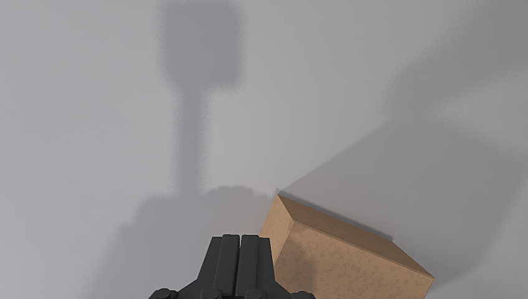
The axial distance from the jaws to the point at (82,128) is 6.2 cm.
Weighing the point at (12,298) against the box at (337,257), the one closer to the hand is the box.
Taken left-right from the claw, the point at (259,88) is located 0.5 cm right.
